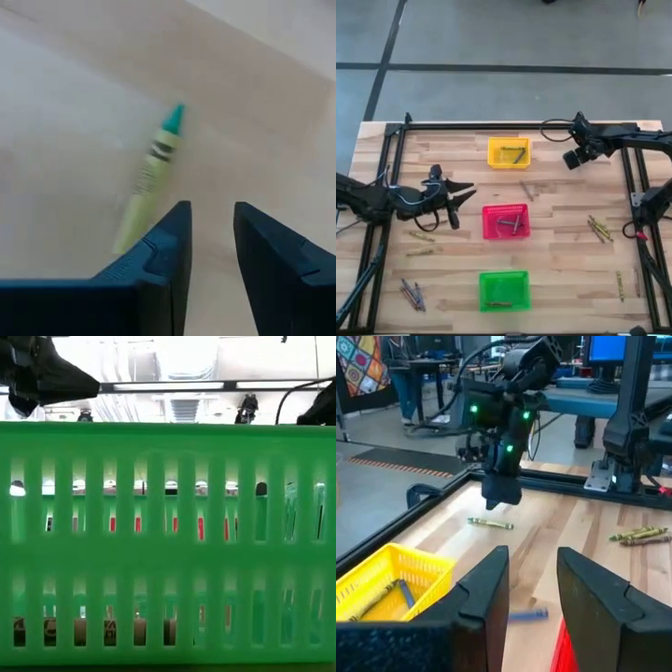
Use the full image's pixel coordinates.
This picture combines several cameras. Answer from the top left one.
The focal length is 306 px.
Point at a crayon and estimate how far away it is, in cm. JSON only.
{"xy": [149, 177], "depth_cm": 12.8}
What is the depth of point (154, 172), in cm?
12.8
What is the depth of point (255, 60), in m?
0.141
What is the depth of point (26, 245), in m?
0.131
